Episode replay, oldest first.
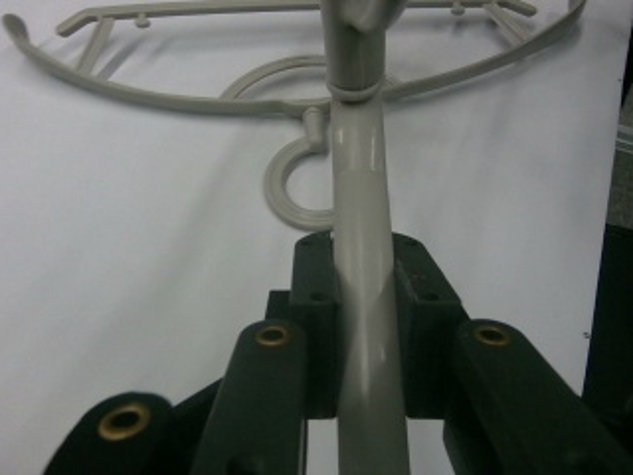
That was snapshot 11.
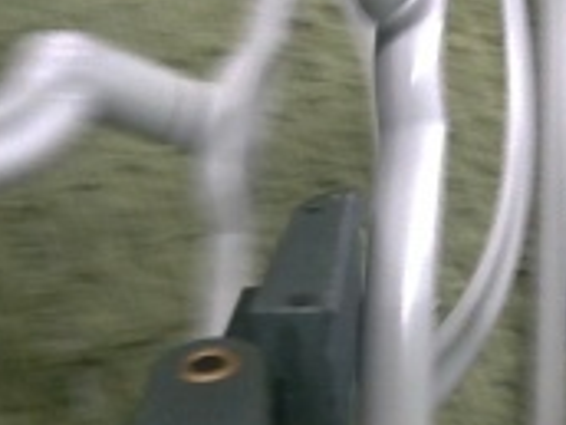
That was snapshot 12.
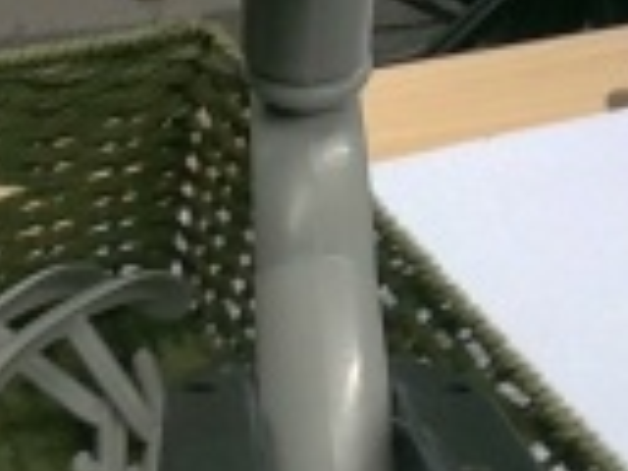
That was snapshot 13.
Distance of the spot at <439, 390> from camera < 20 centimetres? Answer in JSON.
{"answer": true}
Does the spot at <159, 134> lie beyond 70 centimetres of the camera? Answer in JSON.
{"answer": false}
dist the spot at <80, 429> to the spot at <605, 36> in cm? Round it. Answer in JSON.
{"answer_cm": 50}
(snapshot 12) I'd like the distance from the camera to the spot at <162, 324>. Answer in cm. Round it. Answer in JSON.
{"answer_cm": 20}
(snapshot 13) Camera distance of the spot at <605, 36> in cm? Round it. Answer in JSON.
{"answer_cm": 74}
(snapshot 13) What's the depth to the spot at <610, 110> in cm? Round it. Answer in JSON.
{"answer_cm": 67}
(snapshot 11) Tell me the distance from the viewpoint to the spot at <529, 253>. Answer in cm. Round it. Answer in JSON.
{"answer_cm": 23}
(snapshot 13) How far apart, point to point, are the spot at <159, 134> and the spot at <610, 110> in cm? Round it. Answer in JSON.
{"answer_cm": 37}
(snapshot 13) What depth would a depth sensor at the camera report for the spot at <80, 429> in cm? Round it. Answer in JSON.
{"answer_cm": 37}
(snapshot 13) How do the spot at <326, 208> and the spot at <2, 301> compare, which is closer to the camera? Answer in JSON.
{"answer": "spot at <326, 208>"}
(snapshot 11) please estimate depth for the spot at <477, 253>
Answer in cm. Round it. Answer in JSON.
{"answer_cm": 23}
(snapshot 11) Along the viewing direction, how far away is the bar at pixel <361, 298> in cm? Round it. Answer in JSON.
{"answer_cm": 9}
